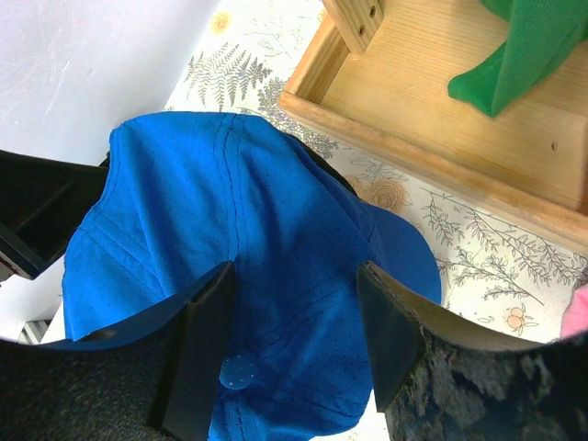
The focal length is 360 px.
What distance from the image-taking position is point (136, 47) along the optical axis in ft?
1.697

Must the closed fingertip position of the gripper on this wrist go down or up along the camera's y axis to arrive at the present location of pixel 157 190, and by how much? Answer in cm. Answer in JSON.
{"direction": "up", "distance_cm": 3.4}

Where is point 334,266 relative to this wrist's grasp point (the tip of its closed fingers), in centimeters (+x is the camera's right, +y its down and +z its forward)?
(1.6, -0.1, 0.0)

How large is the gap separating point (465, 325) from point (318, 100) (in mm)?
357

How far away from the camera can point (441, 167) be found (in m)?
0.287

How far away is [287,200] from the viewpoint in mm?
148

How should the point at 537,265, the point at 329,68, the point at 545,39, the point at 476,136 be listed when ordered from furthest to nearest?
the point at 329,68 → the point at 476,136 → the point at 537,265 → the point at 545,39

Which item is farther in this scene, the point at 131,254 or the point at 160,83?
the point at 160,83

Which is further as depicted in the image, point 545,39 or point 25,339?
point 25,339

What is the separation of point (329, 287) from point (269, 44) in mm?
411

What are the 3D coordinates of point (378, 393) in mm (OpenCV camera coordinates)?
(26, 55, 116)

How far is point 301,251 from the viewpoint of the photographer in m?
0.148

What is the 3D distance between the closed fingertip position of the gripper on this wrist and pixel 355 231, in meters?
0.030

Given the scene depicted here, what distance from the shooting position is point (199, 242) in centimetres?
14.9

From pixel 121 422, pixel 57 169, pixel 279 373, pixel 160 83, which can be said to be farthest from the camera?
pixel 160 83

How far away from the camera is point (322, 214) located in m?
0.149

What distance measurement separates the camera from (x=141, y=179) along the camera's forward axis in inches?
6.29

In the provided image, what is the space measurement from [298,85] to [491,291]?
26.5 centimetres

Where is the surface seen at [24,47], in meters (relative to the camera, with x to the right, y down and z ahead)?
(-0.328, -0.213, 0.428)

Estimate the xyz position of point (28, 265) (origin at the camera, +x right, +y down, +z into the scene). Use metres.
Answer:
(-0.139, 0.021, 0.184)

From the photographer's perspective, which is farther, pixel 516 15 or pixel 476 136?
pixel 476 136

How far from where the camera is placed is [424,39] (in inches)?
14.24

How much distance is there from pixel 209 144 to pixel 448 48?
0.992 feet

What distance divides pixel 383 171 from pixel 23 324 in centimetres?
65.1

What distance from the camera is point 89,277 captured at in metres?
0.156

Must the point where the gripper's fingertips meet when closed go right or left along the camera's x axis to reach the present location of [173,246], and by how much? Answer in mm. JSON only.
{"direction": "left", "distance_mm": 50}

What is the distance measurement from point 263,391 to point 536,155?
29.4 cm
